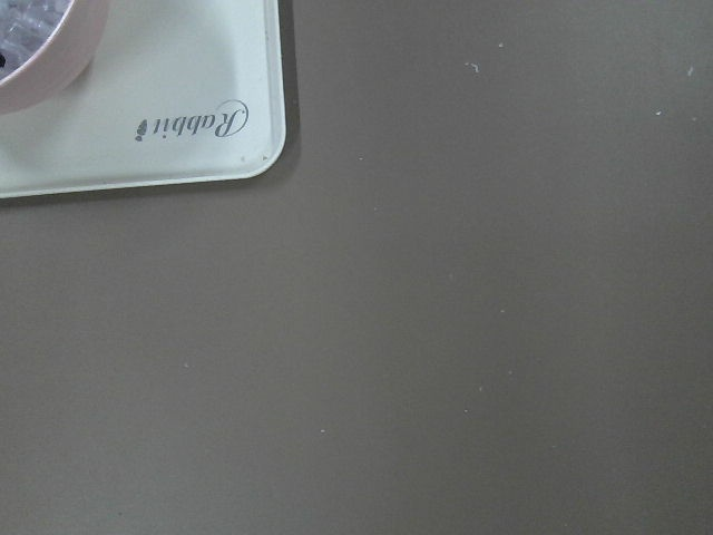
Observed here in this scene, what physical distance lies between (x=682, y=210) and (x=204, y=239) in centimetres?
35.8

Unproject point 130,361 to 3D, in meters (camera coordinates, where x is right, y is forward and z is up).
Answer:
(-0.170, 0.391, -0.069)

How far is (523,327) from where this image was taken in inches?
15.21

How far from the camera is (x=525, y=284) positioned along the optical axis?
387 millimetres

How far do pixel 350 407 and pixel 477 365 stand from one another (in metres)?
0.100

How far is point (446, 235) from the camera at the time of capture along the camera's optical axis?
15.28 inches

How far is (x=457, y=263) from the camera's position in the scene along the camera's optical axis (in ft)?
1.272

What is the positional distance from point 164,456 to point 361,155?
0.271 m

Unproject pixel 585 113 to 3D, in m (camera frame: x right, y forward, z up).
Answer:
(0.171, 0.388, 0.118)

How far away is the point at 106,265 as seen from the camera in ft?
1.287

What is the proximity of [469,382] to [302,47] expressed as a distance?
282mm

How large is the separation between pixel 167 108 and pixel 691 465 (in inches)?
18.60

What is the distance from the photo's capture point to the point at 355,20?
0.392m

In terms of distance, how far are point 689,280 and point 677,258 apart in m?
0.019

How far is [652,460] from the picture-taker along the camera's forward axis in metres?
0.383

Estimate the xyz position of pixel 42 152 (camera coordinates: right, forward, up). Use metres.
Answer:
(-0.237, 0.390, 0.089)

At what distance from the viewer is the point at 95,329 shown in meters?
0.392

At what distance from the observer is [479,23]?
39.0 centimetres
